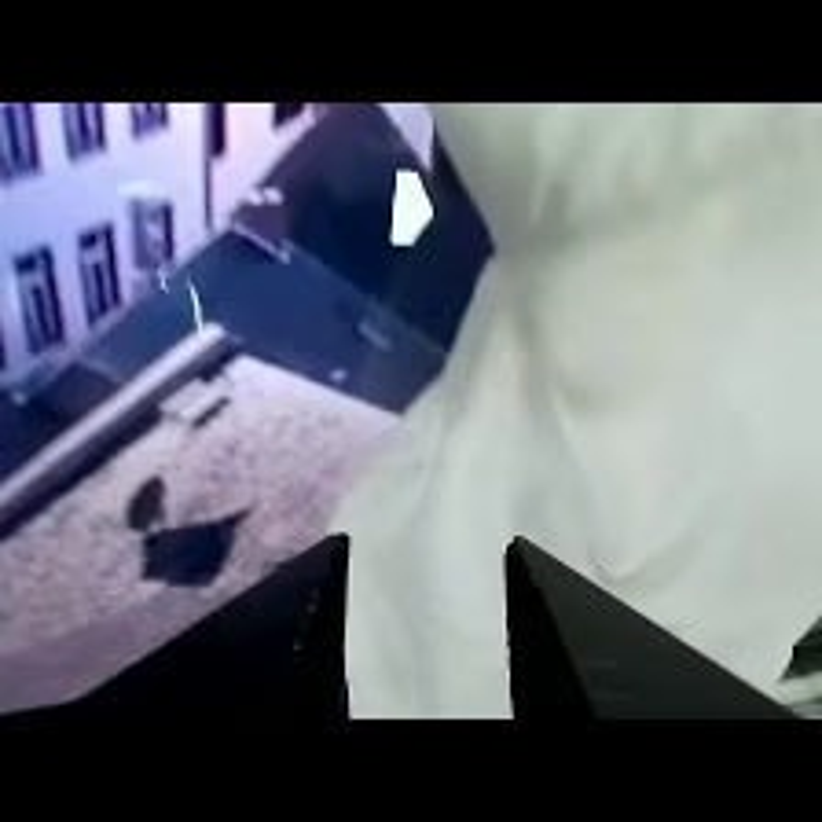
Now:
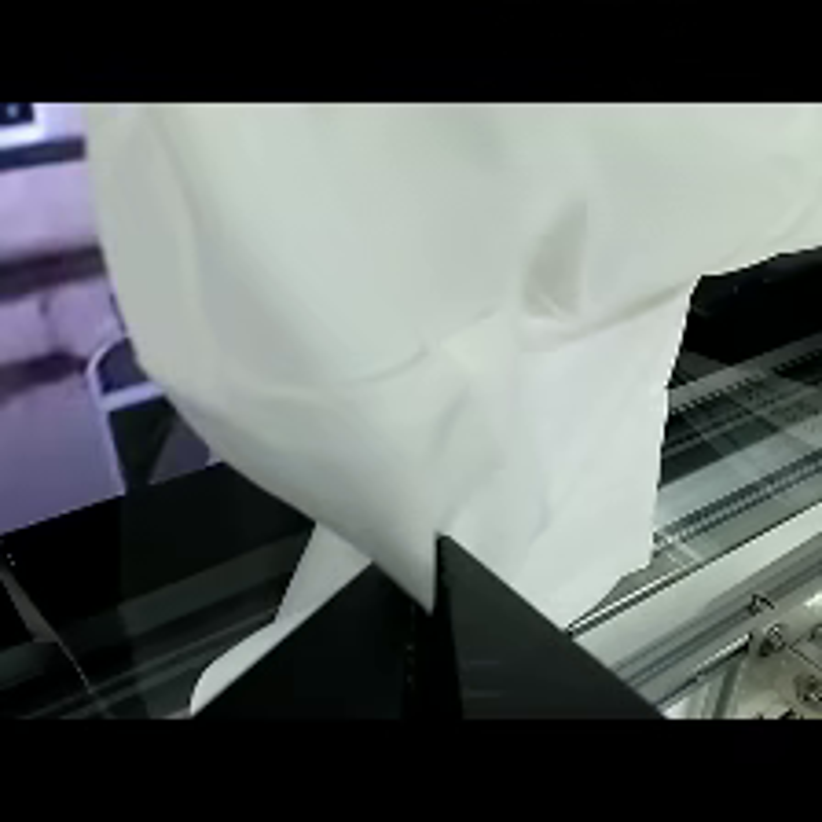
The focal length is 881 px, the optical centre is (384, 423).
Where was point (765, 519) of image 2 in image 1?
out of view
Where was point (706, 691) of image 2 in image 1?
out of view
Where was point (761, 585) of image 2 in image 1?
out of view
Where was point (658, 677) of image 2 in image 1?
out of view
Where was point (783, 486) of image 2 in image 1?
out of view
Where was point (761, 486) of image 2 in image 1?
out of view
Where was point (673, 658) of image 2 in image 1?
out of view
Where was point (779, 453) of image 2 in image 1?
out of view
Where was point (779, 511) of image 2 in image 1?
out of view
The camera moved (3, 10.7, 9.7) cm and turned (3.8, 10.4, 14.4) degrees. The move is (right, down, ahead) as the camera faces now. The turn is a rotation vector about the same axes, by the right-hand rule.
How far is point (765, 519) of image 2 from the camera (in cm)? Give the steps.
In image 1: out of view, so can't triangulate
Depth by eye: about 43.6 cm
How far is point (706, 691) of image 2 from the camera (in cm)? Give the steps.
In image 1: out of view, so can't triangulate
Depth by eye: about 44.7 cm
